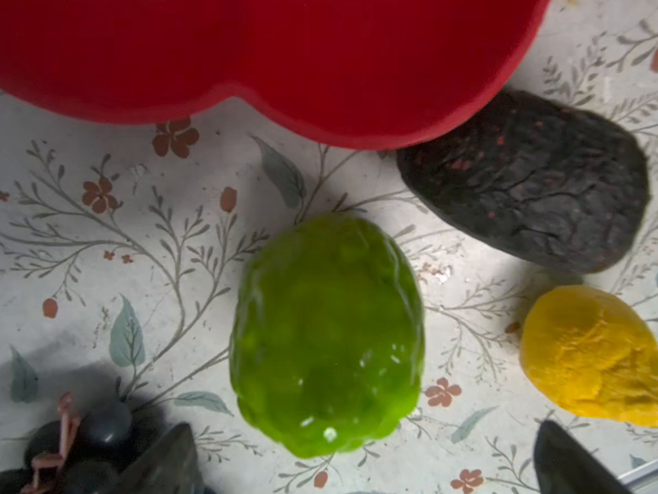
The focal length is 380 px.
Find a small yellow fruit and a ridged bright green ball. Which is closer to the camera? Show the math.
Small yellow fruit: pixel (584, 351), depth ≈ 15.2 cm
Ridged bright green ball: pixel (326, 334), depth ≈ 10.2 cm
Comparison: 10.2 < 15.2
Answer: ridged bright green ball
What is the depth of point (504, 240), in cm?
12.6
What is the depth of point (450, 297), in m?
0.181
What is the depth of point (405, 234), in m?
0.168
